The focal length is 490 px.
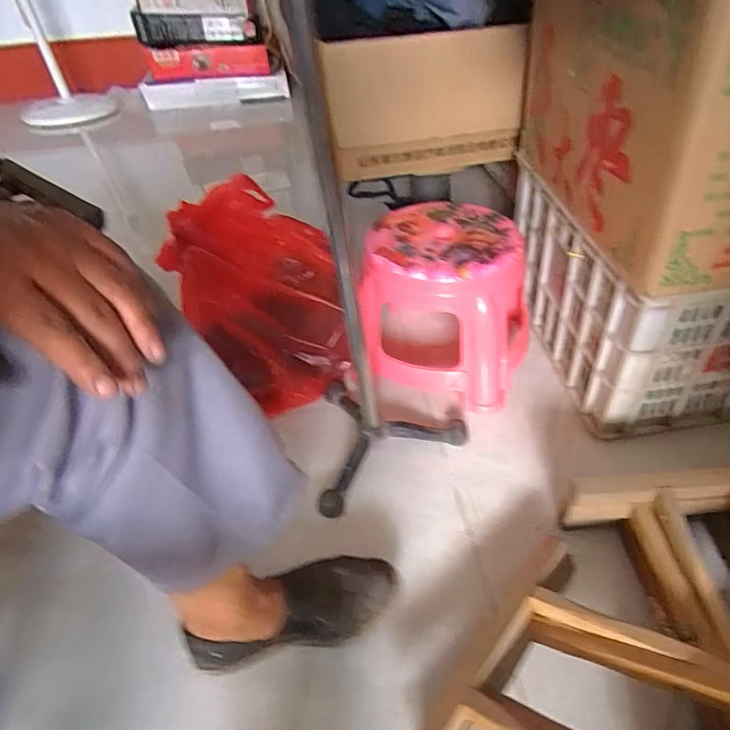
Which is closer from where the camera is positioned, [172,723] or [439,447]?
[172,723]

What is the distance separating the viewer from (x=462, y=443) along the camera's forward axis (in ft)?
2.56

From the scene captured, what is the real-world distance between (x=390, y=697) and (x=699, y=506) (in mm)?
447

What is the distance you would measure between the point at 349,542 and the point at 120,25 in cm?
257.2

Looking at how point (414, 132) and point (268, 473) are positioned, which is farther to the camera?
point (414, 132)

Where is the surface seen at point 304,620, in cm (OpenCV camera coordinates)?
(-6.4, 28.6, 53.8)

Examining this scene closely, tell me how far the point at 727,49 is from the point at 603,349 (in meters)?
0.38

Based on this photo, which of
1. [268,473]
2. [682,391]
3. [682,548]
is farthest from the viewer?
[682,391]

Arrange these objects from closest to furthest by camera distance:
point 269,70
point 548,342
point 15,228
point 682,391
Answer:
point 15,228
point 682,391
point 548,342
point 269,70

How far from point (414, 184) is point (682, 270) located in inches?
34.01

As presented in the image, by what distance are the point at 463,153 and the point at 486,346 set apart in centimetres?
46.2

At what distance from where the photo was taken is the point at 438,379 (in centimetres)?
83.0

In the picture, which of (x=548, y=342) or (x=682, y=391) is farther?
(x=548, y=342)

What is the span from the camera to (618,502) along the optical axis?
22.03 inches

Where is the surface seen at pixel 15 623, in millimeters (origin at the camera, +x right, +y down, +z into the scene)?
(-445, 339, 677)

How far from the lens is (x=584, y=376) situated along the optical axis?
802 millimetres

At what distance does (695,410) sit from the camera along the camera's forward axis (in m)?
0.76

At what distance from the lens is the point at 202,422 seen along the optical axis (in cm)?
40.9

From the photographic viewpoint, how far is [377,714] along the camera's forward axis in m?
0.52

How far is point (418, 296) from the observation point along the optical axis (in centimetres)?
76.3

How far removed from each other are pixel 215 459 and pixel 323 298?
19.03 inches

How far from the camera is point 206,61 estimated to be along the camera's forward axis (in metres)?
2.41

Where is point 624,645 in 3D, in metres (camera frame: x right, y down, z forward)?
(0.264, 0.284, 0.445)
